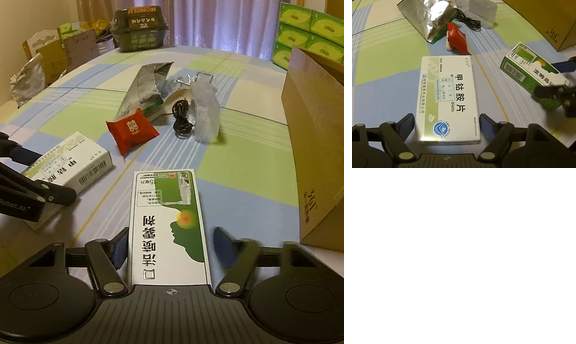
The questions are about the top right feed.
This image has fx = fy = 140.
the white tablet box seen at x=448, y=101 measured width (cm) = 6.6
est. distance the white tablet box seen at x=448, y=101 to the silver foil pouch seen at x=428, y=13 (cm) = 18.0
